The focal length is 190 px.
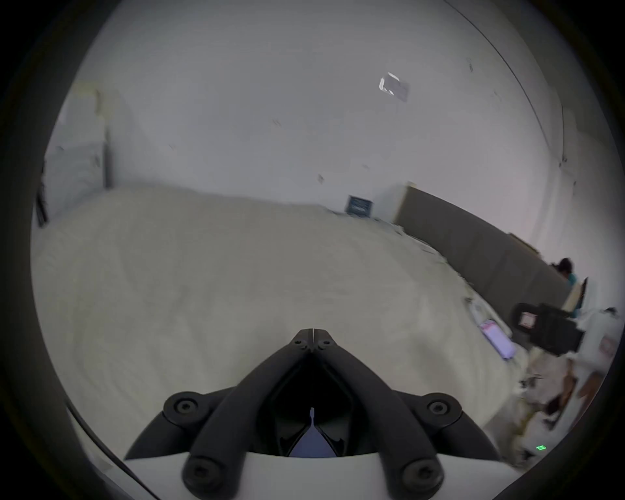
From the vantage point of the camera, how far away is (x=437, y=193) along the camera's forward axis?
1.268m

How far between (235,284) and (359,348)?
0.963ft

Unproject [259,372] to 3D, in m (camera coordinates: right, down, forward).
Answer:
(-0.022, 0.051, 0.064)

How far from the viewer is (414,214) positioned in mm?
1023

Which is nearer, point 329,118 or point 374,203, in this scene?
point 329,118

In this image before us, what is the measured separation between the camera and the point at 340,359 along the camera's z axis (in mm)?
76

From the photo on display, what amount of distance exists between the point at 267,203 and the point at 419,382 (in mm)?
970

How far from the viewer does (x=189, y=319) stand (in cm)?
27.3

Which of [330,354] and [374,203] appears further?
[374,203]

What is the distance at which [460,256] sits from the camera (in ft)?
2.177

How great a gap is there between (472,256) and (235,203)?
112.2cm

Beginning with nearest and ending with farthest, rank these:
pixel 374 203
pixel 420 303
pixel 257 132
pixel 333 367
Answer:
pixel 333 367
pixel 420 303
pixel 257 132
pixel 374 203

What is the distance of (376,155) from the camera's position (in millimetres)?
1065

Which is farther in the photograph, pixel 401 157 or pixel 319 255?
pixel 401 157

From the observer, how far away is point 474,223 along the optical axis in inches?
23.72

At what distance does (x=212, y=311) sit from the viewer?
1.005 ft

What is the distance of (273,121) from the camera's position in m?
0.878

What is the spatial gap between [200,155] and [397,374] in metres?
1.321

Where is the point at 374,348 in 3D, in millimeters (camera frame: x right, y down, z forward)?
(123, 197, 323)

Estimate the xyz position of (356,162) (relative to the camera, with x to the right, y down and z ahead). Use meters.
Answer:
(0.277, -0.566, 1.075)

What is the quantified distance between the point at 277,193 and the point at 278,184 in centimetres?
6.0

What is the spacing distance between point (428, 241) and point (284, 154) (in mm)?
955

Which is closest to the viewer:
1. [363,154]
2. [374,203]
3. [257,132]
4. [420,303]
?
[420,303]
